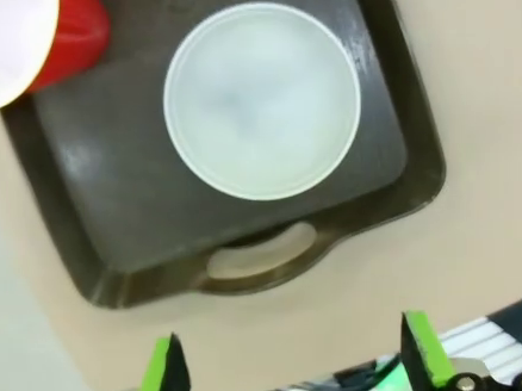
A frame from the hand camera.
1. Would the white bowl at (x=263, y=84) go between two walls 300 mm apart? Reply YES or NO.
YES
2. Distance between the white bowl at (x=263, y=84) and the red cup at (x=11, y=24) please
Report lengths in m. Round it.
0.17
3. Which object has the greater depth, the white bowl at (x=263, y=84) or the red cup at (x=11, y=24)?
white bowl
